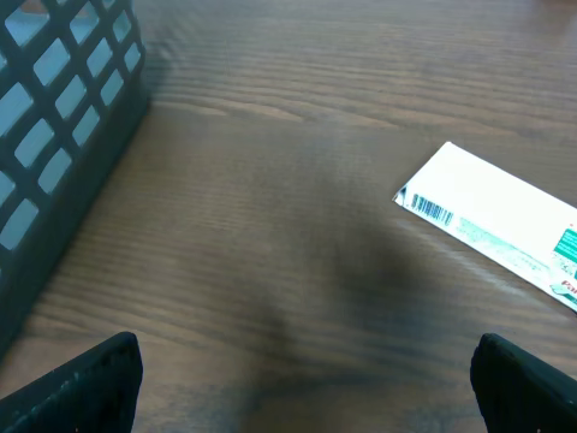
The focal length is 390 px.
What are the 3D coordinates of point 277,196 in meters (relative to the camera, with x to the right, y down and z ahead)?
(-0.007, -0.013, 0.261)

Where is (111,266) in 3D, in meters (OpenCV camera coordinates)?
(-0.108, 0.030, 0.242)

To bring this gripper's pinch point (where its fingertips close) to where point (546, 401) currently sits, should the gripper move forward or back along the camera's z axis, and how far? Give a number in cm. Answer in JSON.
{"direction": "back", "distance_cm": 3.0}

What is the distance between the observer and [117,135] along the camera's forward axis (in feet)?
0.903

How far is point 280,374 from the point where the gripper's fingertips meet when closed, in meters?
0.115

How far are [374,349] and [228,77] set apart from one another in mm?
246

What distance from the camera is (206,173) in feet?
0.906

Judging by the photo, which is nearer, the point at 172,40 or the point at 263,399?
the point at 263,399

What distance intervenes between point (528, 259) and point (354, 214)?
0.101 meters

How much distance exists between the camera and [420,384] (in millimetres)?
192

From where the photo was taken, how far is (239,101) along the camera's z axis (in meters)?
0.314

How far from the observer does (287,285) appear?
22.6 centimetres

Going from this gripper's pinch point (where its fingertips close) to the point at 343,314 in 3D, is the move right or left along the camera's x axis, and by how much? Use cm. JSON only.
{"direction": "right", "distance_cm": 2.8}

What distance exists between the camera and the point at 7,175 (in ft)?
0.616

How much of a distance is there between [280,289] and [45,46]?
17.3 cm

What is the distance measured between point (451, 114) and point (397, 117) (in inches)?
1.62

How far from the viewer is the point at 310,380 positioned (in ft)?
0.647

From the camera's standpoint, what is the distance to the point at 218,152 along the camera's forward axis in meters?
0.286

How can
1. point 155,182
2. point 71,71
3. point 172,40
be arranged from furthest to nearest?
point 172,40
point 155,182
point 71,71

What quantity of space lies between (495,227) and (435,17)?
245 millimetres

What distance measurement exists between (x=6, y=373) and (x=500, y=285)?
10.78 inches

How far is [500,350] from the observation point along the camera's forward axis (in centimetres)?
8.1

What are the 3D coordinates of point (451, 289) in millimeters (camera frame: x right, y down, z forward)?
(93, 41, 217)

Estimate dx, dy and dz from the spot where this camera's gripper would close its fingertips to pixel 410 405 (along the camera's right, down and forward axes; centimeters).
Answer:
(5.7, 5.9, 9.2)

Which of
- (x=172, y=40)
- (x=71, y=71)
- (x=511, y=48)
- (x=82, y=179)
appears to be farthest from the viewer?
(x=172, y=40)

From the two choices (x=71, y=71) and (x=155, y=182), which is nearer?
(x=71, y=71)

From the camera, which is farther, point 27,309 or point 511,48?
point 511,48
